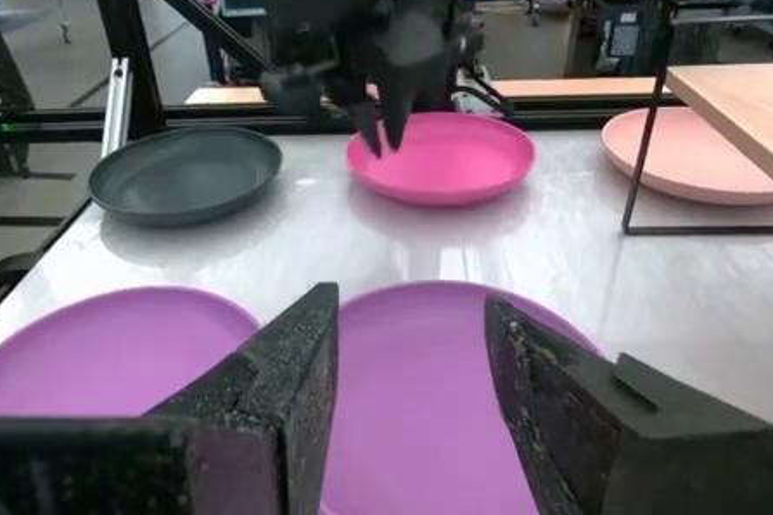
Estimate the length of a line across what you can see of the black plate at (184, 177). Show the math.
Physical size ~ 18.9 cm
Edges: (92, 195), (281, 157)
Apparent size = sqrt((281 - 92)**2 + (195 - 157)**2) = 193 px
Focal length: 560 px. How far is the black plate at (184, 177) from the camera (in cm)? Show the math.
Distance = focal length * physical size / apparent size = 560 * 18.9 / 193 = 54.8 cm
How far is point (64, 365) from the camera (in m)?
0.366
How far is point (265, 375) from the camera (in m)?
0.069
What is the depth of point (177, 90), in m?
2.987
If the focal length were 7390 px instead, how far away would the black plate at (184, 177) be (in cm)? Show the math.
Distance = focal length * physical size / apparent size = 7390 * 18.9 / 193 = 723.7 cm
